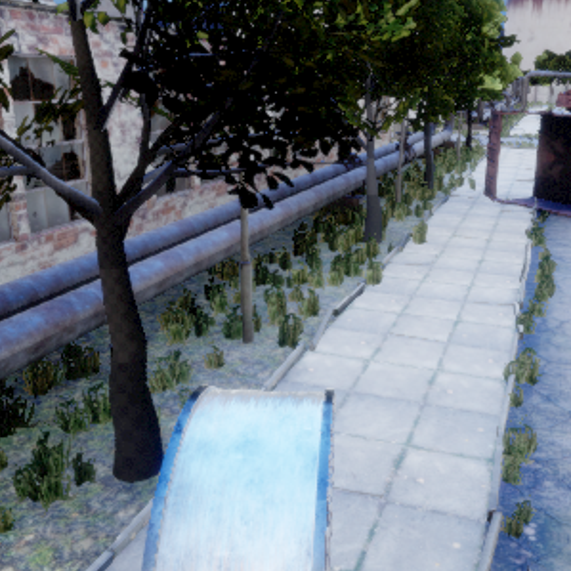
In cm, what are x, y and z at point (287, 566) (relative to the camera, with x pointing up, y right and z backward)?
(-140, 3, -315)

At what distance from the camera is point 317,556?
10.2ft

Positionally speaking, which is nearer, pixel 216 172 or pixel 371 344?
pixel 216 172

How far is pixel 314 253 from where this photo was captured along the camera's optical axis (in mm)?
13300

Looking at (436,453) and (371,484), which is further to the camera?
(436,453)

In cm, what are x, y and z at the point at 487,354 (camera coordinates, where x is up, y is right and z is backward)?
(-105, 315, -912)

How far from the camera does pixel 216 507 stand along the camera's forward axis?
331 cm

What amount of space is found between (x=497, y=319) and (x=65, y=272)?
6.98m

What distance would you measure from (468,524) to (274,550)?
3.23m

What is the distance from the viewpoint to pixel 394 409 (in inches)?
304

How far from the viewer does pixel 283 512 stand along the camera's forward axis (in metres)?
3.26

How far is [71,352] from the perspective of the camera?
8.72 meters

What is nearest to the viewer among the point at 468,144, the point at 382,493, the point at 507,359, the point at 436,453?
the point at 382,493

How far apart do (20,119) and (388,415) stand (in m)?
24.8

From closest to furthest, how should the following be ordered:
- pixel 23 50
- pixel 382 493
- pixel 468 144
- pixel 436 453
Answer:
pixel 382 493 → pixel 436 453 → pixel 23 50 → pixel 468 144

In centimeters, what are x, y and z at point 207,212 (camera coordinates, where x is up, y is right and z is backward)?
(152, -153, -1292)

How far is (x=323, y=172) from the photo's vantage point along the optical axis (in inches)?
733

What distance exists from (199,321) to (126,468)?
13.9 ft

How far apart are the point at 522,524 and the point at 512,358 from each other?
3.60 meters

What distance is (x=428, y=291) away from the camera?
1189cm

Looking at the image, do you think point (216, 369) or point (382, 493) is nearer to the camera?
point (382, 493)

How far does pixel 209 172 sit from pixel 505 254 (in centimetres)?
1035

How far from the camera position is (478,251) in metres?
14.6
